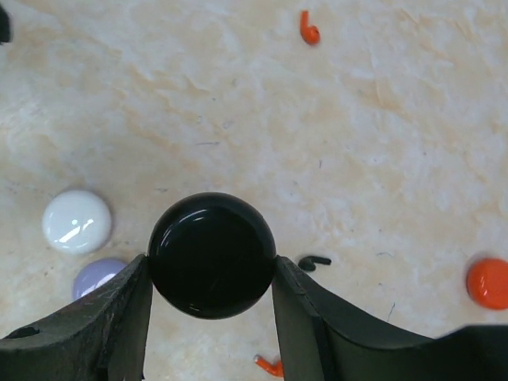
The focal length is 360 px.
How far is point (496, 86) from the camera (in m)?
0.37
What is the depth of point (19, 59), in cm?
28.6
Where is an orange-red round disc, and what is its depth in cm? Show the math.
Position in the image: (493, 283)
Endpoints: (493, 259), (493, 308)
Apparent size = 308 − 259 = 49 px
Actual size ≈ 4.6 cm
Depth = focal length × actual size ÷ apparent size = 360 × 4.6 ÷ 49 = 33.8 cm
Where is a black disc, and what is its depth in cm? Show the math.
Position in the image: (211, 245)
Endpoints: (149, 255), (275, 255)
Apparent size = 275 − 149 = 126 px
Actual size ≈ 4.6 cm
Depth = focal length × actual size ÷ apparent size = 360 × 4.6 ÷ 126 = 13.1 cm
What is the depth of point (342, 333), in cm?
7.0
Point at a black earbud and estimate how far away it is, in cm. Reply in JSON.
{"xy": [306, 261], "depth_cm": 31.1}
